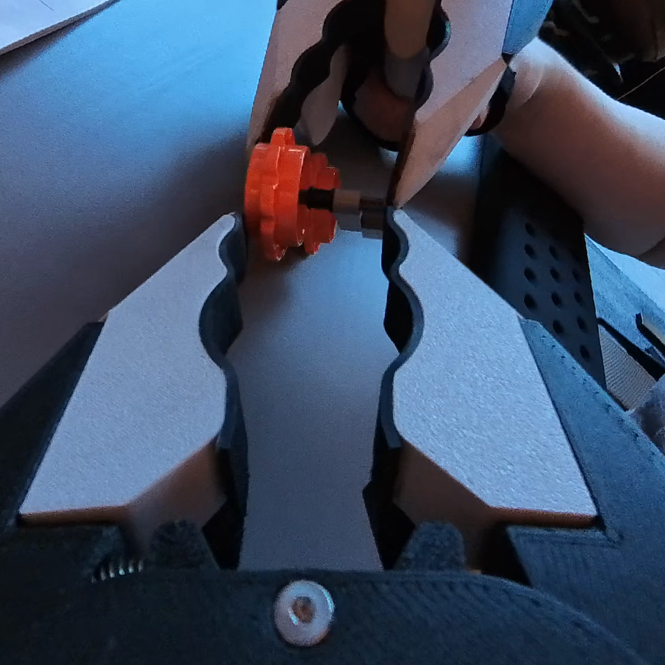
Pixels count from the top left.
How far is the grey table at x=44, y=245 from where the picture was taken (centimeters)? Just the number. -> 13.9
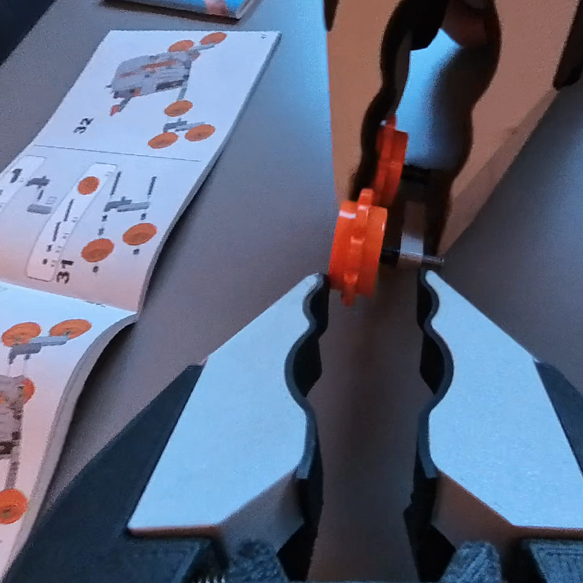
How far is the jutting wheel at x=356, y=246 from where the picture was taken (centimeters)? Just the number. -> 13.4
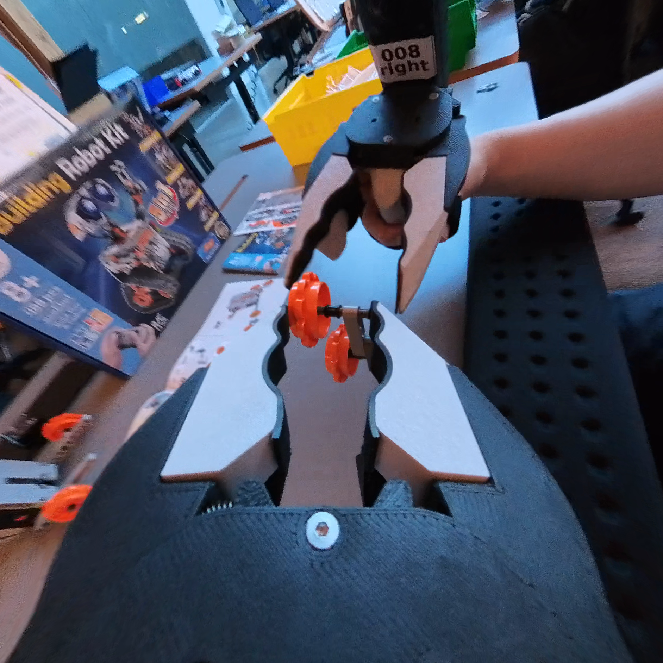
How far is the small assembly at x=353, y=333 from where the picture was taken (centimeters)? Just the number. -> 14.9
